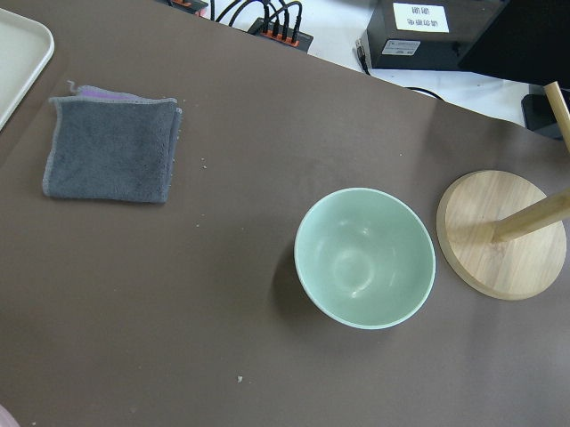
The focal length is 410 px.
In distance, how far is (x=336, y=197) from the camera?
0.399m

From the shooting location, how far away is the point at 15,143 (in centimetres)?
43.6

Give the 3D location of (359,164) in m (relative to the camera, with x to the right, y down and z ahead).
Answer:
(0.085, -0.056, 0.477)

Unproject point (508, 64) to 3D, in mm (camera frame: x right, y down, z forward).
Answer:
(269, -179, 498)

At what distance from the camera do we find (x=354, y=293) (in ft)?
1.368

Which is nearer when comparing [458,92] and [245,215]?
[245,215]

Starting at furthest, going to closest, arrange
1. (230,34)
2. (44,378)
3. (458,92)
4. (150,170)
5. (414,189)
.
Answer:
(458,92), (230,34), (414,189), (150,170), (44,378)

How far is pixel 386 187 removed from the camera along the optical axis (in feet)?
1.547

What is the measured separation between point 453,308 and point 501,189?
0.500ft

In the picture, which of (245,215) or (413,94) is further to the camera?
(413,94)

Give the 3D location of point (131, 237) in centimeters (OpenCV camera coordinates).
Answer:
(-15.7, 2.5, 41.9)

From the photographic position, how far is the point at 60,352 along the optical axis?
377 millimetres

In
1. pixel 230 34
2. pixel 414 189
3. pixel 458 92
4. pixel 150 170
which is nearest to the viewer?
pixel 150 170

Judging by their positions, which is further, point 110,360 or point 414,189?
point 414,189

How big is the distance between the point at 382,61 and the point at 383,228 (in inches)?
13.06

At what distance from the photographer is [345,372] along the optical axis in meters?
0.401

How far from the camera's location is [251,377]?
0.390 m

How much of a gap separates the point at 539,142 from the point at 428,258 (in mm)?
257

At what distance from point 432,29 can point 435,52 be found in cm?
3.4

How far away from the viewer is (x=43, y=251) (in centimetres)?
40.4

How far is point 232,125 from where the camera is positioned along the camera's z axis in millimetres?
474

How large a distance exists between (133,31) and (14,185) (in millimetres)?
227

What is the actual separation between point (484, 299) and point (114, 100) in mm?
458
